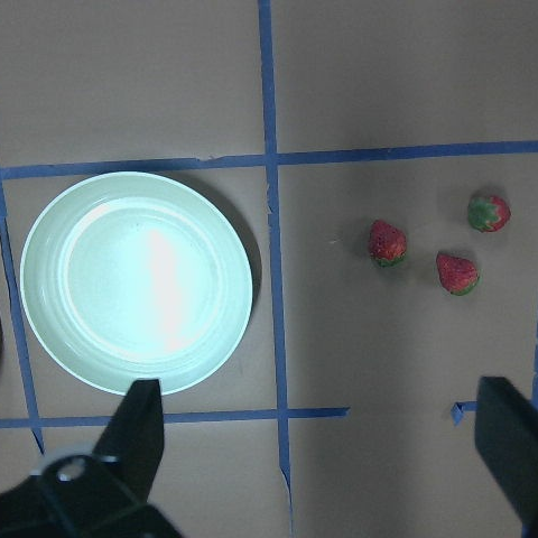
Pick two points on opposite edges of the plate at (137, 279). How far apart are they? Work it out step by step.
Real size: about 19.9 cm
Edges: (19, 283), (252, 283)
Apparent size = 252 - 19 = 233 px
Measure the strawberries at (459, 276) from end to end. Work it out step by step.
Real size: about 3.3 cm
Edges: (437, 270), (477, 281)
Apparent size = sqrt((477 - 437)^2 + (281 - 270)^2) = 41 px
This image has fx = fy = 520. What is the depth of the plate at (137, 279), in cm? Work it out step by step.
Depth = focal length * real size / apparent size = 520 * 19.9 / 233 = 44.4 cm
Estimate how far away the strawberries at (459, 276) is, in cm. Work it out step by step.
Depth = focal length * real size / apparent size = 520 * 3.3 / 41 = 41.9 cm
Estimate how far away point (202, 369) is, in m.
0.465
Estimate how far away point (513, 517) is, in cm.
52.1
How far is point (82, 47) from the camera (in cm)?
42.4
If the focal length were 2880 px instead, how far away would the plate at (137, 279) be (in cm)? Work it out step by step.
Depth = focal length * real size / apparent size = 2880 * 19.9 / 233 = 246.0 cm
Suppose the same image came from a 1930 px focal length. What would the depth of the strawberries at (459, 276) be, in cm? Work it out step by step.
Depth = focal length * real size / apparent size = 1930 * 3.3 / 41 = 155.3 cm
